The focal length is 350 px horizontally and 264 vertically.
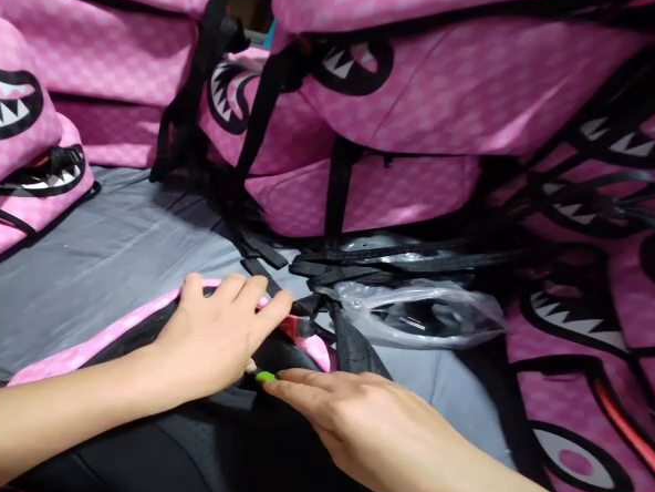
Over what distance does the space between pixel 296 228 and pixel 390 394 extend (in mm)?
449

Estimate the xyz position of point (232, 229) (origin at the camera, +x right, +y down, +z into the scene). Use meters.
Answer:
(-0.160, -0.042, 0.611)

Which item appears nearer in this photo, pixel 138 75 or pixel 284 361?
pixel 284 361

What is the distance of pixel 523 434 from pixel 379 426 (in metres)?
0.44

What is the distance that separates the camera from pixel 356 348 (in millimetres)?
329

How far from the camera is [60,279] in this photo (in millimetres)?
404

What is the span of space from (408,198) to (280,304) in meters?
0.40

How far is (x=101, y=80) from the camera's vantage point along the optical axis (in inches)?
20.64

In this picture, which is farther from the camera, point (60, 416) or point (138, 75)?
point (138, 75)

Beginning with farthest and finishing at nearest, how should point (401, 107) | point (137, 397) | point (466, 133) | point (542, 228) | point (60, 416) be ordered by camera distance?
point (542, 228), point (466, 133), point (401, 107), point (137, 397), point (60, 416)

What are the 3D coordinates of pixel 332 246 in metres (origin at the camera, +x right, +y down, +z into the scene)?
(0.004, 0.003, 0.630)

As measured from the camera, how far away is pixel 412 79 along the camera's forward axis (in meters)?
0.45

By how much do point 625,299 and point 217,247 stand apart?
1.686 feet

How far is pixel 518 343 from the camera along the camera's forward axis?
59.9 centimetres

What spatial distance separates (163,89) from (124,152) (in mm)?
155

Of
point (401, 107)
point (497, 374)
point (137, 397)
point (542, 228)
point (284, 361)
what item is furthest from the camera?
point (542, 228)

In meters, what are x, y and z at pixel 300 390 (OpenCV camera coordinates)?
(-0.014, 0.127, 0.228)

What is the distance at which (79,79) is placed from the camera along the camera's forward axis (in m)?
0.50

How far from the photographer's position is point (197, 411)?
0.918 ft

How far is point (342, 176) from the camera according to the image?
518 mm

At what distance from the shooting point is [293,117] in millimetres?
550

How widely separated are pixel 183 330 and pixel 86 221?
1.462 ft

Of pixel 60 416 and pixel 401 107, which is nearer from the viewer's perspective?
pixel 60 416
